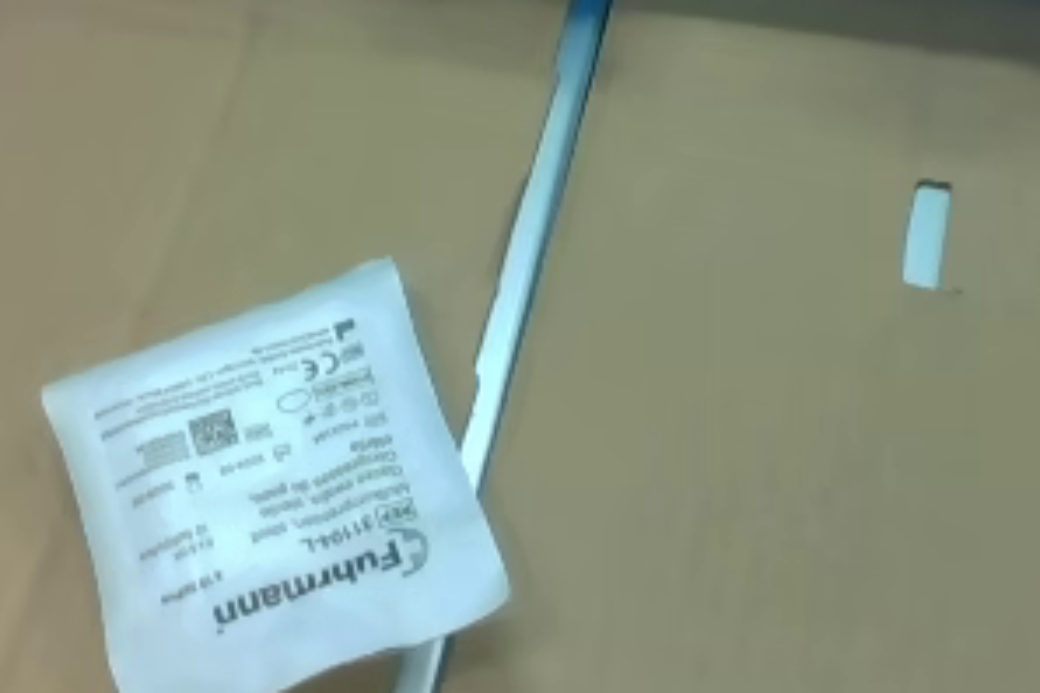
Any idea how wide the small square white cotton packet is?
About 7.1 cm
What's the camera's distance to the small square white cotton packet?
About 40.9 cm
